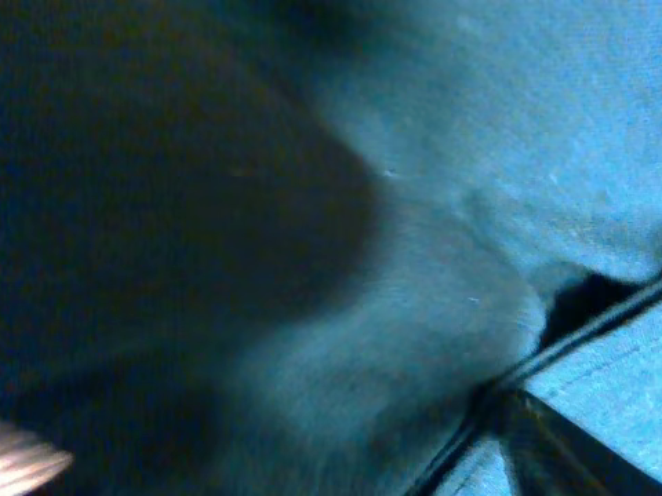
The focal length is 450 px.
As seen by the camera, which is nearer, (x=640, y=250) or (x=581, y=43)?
(x=581, y=43)

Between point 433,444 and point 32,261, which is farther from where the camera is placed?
point 433,444

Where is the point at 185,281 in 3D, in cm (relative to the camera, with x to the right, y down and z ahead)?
(-2.7, 0.6, 8.7)

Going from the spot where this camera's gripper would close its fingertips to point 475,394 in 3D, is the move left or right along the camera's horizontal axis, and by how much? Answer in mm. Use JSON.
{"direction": "right", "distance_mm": 28}

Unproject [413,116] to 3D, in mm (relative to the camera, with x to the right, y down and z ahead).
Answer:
(16, -25, 84)

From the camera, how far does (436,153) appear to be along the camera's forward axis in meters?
0.088

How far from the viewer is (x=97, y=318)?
0.086m

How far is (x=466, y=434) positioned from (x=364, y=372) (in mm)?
30

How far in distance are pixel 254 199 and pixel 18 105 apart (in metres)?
0.039

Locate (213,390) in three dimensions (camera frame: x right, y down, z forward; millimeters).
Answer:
(-24, 30, 96)

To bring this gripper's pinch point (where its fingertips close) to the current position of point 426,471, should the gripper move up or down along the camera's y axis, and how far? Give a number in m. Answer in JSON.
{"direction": "down", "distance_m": 0.020}

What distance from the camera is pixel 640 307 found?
108 millimetres

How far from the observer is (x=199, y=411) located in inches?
3.46

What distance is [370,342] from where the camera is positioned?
99 millimetres

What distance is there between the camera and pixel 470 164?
0.293ft

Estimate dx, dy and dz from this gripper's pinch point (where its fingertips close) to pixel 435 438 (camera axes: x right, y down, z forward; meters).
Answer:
(0.019, 0.012, 0.010)

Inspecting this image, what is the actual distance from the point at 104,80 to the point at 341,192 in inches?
1.74

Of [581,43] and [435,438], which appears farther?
[435,438]

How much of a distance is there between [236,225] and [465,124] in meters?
0.048

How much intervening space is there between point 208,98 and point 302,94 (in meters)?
0.016

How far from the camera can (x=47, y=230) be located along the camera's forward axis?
81mm

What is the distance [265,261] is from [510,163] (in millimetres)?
54

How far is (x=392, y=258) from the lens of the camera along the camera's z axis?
0.094 metres

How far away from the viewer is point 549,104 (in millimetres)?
86

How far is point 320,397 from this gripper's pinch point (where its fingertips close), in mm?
10
